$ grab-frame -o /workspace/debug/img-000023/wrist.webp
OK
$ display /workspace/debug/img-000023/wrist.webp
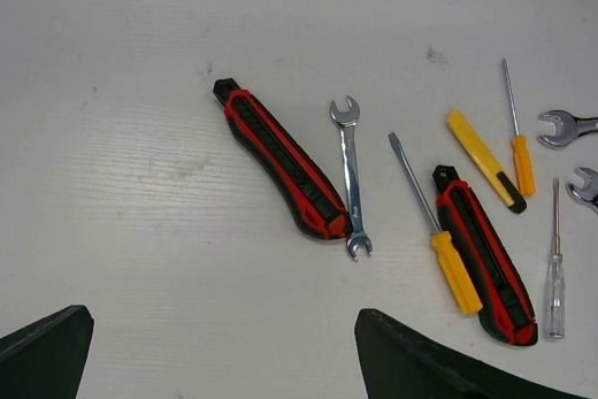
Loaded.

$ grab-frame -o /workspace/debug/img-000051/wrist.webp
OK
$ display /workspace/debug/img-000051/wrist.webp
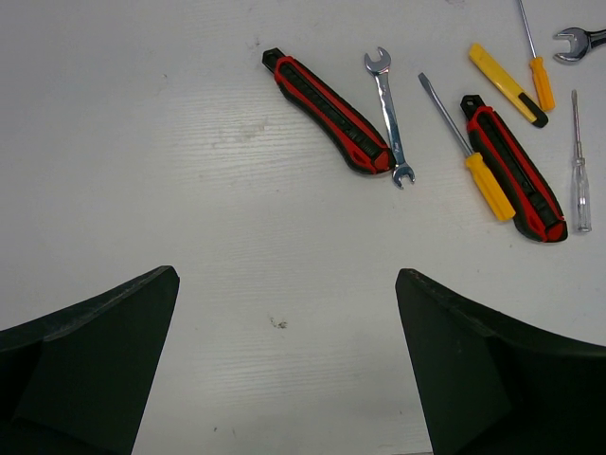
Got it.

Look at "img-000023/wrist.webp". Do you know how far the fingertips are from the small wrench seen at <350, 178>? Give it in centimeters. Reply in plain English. Around 25.4 cm to the small wrench seen at <350, 178>.
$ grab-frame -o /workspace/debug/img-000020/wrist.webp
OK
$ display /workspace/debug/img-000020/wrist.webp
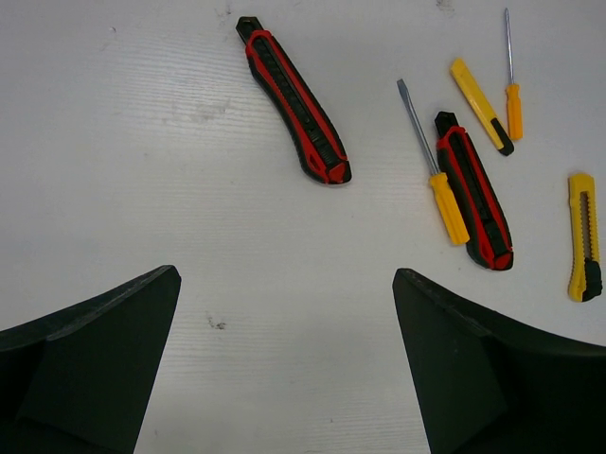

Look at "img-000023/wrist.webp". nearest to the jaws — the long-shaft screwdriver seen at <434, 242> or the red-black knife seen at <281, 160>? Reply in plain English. Pretty sure it's the red-black knife.
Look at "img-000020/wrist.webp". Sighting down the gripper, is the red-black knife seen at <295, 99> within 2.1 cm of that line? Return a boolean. false
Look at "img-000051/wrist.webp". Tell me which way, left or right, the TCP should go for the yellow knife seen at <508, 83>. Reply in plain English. Right, judging by the image.
